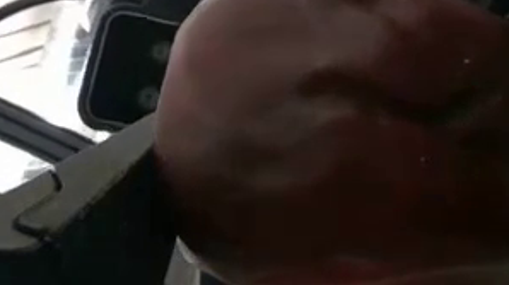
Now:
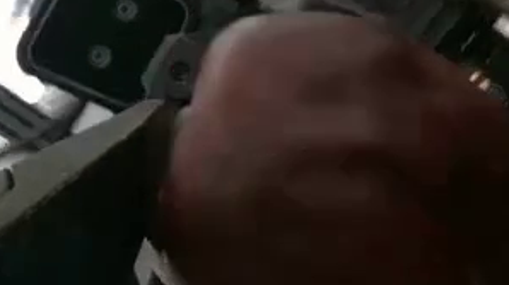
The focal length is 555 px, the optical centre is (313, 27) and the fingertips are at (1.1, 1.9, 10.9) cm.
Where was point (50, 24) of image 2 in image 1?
[100, 77]
